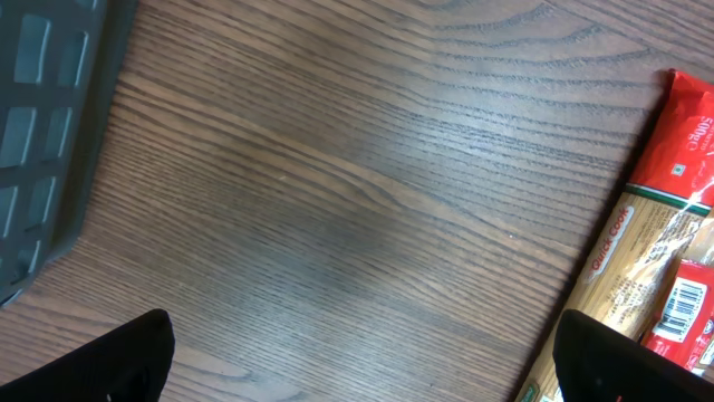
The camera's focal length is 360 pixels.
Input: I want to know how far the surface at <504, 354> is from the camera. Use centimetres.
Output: 24.1 centimetres.
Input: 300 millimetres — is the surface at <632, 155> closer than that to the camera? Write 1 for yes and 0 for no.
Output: 1
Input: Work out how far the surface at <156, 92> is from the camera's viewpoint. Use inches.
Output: 8.5 inches.
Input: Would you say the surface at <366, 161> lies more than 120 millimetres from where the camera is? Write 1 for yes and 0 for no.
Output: 1
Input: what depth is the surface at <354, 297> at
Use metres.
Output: 0.237 metres.
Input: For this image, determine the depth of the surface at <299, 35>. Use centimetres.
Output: 20.6 centimetres.
